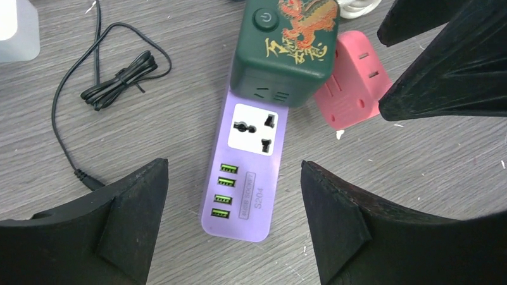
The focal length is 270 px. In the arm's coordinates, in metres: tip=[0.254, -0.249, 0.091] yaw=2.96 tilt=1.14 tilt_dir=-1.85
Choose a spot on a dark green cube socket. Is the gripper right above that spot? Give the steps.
Dark green cube socket: pixel (288, 35)
Spot straight below the gripper: (221, 176)
Error right in the image ≈ 0.026 m
Error up in the image ≈ 0.073 m
Image right, in the arm's axes = (cos(yaw), sin(yaw)) = (cos(2.96), sin(2.96)) = (-0.984, 0.181)
Image up, in the arm's axes = (-sin(yaw), cos(yaw)) = (-0.181, -0.984)
Move = error right × image right + error up × image up = 0.026 × (-0.984, 0.181) + 0.073 × (-0.181, -0.984) = (-0.039, -0.067) m
Target = tip + move = (0.254, -0.249) + (-0.039, -0.067) = (0.215, -0.316) m
Length of the move = √((-0.039)² + (-0.067)²) = 0.078 m
Lined up (within 0.02 m)? 0.078 ≥ 0.02, so no
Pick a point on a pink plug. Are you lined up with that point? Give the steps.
Pink plug: pixel (349, 95)
Spot straight below the gripper: (221, 176)
Error right in the image ≈ 0.075 m
Error up in the image ≈ 0.048 m
Image right, in the arm's axes = (cos(yaw), sin(yaw)) = (cos(2.96), sin(2.96)) = (-0.984, 0.181)
Image up, in the arm's axes = (-sin(yaw), cos(yaw)) = (-0.181, -0.984)
Move = error right × image right + error up × image up = 0.075 × (-0.984, 0.181) + 0.048 × (-0.181, -0.984) = (-0.082, -0.034) m
Target = tip + move = (0.254, -0.249) + (-0.082, -0.034) = (0.172, -0.283) m
Length of the move = √((-0.082)² + (-0.034)²) = 0.089 m
Lined up (within 0.02 m)? 0.089 ≥ 0.02, so no
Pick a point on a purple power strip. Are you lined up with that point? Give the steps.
Purple power strip: pixel (239, 193)
Spot straight below the gripper: (221, 176)
Error right in the image ≈ 0.013 m
Error up in the image ≈ -0.011 m
Image right, in the arm's axes = (cos(yaw), sin(yaw)) = (cos(2.96), sin(2.96)) = (-0.984, 0.181)
Image up, in the arm's axes = (-sin(yaw), cos(yaw)) = (-0.181, -0.984)
Move = error right × image right + error up × image up = 0.013 × (-0.984, 0.181) + (-0.011) × (-0.181, -0.984) = (-0.011, 0.013) m
Target = tip + move = (0.254, -0.249) + (-0.011, 0.013) = (0.243, -0.236) m
Length of the move = √((-0.011)² + 0.013²) = 0.017 m
Lined up (within 0.02 m)? 0.017 < 0.02, so yes
